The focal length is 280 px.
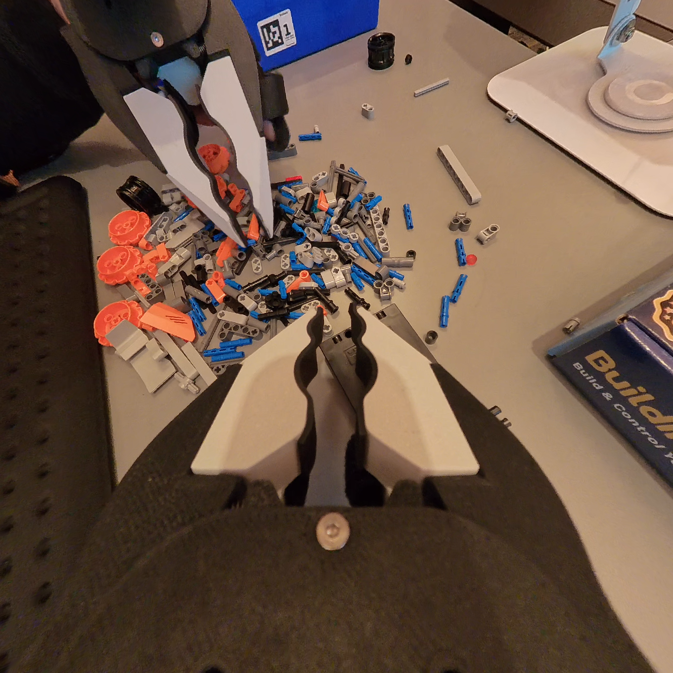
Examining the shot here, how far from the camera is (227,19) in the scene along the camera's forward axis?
156mm

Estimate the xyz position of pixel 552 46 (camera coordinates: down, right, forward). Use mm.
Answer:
(-310, 231, 302)

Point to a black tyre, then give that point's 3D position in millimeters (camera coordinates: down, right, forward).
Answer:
(136, 193), at (-132, -185, 261)

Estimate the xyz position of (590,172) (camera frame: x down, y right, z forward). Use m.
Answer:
(-0.134, 0.208, 0.231)

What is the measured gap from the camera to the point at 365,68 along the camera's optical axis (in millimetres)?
331

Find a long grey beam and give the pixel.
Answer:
[459, 175]

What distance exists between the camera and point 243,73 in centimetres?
16.7

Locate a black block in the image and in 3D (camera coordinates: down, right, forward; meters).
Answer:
(399, 324), at (-0.008, 0.040, 0.178)

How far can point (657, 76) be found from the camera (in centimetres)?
24.5

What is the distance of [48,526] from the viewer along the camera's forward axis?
16.3cm

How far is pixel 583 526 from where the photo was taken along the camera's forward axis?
0.480 ft

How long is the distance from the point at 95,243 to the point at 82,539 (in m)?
0.257

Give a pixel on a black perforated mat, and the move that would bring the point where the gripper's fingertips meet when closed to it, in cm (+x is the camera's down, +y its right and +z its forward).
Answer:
(43, 327), offset (0.8, -22.8, 6.7)

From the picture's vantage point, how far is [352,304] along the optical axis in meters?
0.132

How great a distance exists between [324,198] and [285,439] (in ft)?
0.763

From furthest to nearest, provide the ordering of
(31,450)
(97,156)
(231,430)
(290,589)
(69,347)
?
(97,156) → (69,347) → (31,450) → (231,430) → (290,589)

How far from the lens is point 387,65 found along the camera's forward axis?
1.061ft

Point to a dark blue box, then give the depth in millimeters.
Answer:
(619, 393), 142 millimeters

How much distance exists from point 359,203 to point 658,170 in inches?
9.07

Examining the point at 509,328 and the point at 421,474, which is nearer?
the point at 421,474

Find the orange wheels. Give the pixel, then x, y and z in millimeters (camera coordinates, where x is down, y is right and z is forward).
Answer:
(120,262), at (-66, -191, 250)

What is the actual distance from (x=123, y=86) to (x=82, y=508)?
9.70 inches

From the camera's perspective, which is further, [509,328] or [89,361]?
[89,361]
